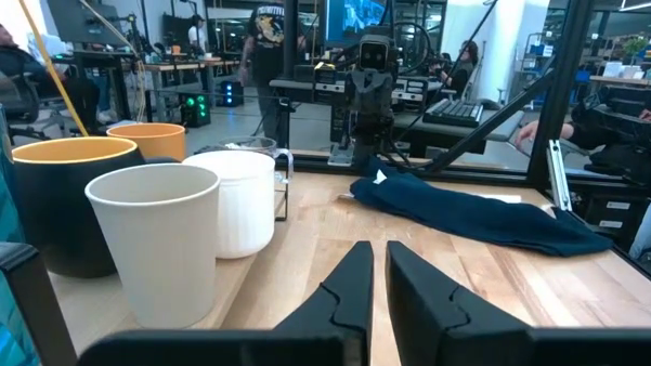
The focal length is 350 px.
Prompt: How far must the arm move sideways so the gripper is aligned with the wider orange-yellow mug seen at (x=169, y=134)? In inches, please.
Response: left by 8.1

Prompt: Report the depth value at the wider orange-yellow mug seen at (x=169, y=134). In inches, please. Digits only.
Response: 15.1

